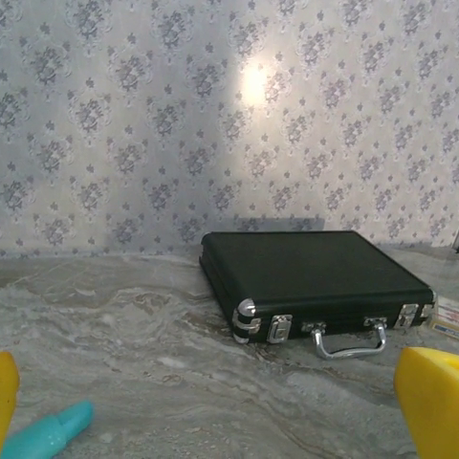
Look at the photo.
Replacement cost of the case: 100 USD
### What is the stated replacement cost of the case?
100 USD

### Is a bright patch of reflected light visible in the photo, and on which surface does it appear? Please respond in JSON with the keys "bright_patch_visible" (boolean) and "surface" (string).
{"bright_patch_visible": true, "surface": "wall"}

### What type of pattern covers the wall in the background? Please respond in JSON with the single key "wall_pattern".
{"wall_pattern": "floral"}

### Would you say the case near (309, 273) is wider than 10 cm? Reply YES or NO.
YES

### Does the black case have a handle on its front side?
Yes, it does.

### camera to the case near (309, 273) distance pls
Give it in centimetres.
52.8 cm

